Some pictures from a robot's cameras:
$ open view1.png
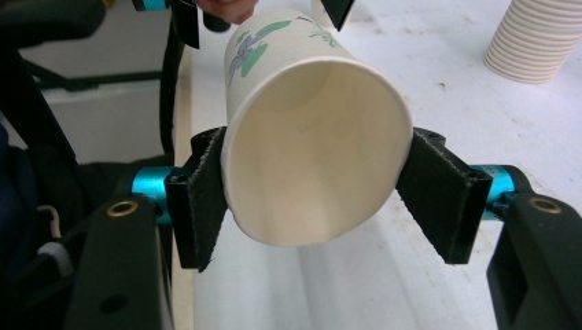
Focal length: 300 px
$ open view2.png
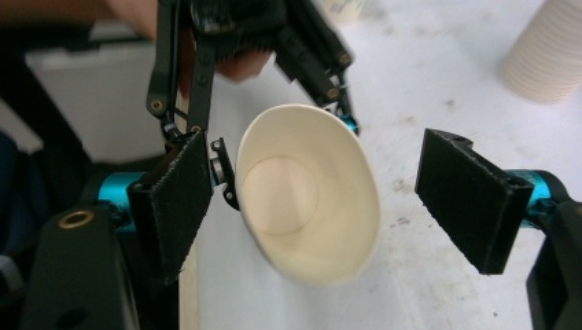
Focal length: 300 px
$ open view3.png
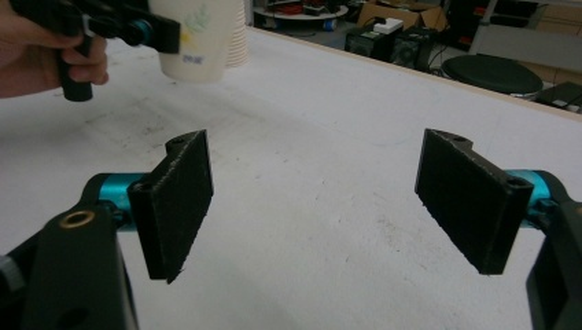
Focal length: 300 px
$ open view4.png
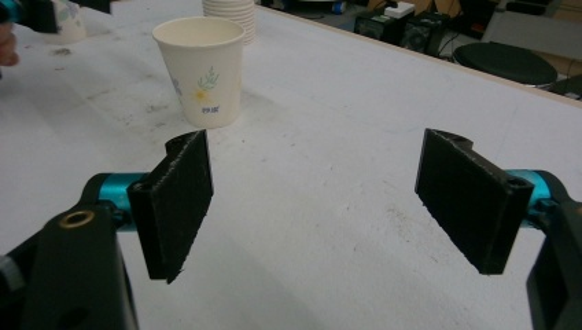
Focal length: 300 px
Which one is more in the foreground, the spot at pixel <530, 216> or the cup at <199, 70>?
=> the spot at pixel <530, 216>
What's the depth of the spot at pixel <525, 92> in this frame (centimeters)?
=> 35.9 centimetres
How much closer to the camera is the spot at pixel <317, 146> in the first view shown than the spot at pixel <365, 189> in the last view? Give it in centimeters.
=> 9.9 centimetres
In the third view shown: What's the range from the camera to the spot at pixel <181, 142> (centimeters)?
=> 9.7 centimetres
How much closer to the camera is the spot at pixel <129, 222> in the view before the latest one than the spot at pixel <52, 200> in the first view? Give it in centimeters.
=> 22.8 centimetres
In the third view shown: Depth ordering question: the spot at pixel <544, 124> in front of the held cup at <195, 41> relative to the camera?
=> no
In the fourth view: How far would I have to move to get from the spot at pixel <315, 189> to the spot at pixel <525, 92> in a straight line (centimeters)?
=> 31.5 centimetres
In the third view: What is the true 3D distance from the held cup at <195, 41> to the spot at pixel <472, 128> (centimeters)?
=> 29.5 centimetres
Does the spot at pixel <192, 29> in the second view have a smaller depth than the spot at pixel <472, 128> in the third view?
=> yes
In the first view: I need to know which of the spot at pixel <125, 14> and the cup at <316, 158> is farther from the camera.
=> the spot at pixel <125, 14>
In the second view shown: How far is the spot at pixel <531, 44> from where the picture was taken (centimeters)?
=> 28.0 centimetres
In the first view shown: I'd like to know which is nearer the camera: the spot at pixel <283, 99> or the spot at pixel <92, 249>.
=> the spot at pixel <92, 249>
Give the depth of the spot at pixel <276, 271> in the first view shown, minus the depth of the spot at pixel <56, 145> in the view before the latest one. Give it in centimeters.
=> -10.1 centimetres
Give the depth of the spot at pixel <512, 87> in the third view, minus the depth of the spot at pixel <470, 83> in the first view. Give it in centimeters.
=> 60.9 centimetres
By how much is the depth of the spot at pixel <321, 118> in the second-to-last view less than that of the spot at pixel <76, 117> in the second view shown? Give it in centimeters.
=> 76.4 centimetres
